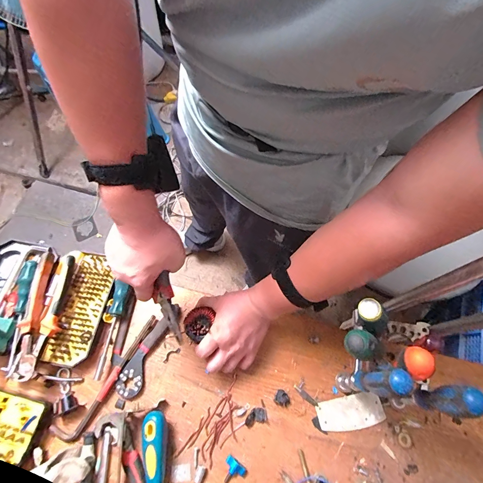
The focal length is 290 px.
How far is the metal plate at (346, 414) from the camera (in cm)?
44.6
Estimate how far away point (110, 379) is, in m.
0.452
